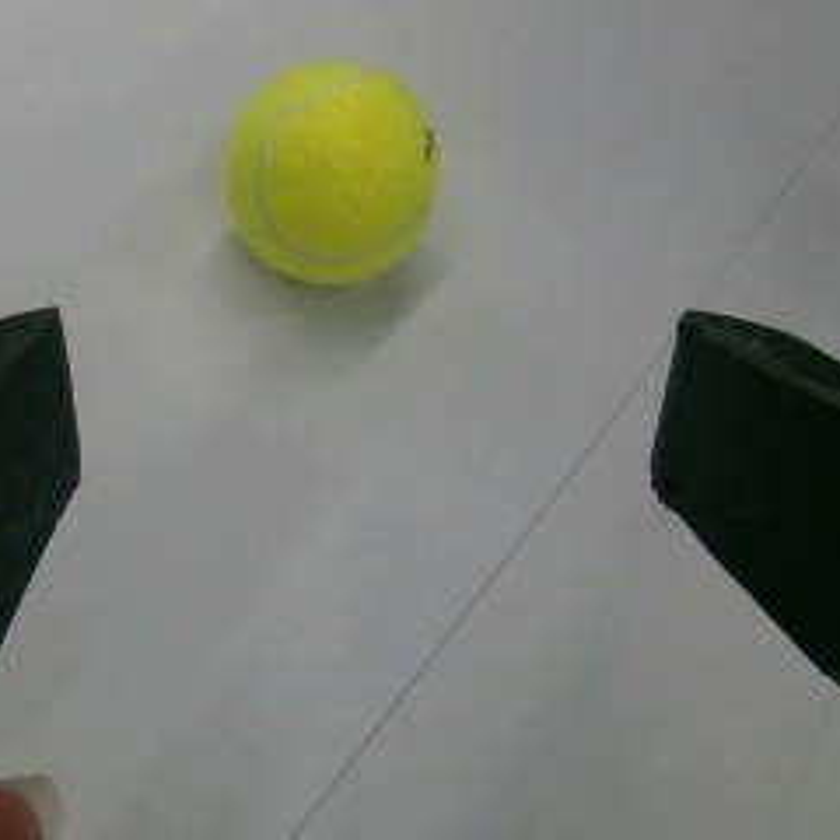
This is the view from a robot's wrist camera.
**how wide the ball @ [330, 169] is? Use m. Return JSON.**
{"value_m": 0.064}

